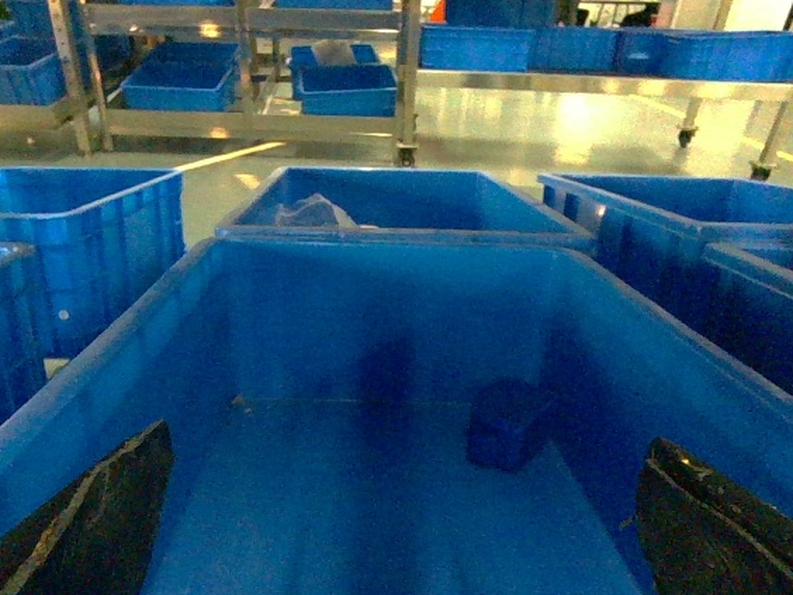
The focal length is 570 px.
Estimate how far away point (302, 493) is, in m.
0.429
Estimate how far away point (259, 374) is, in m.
0.530
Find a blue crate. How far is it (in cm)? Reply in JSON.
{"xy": [450, 206], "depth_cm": 94.0}
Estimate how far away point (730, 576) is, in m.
0.077
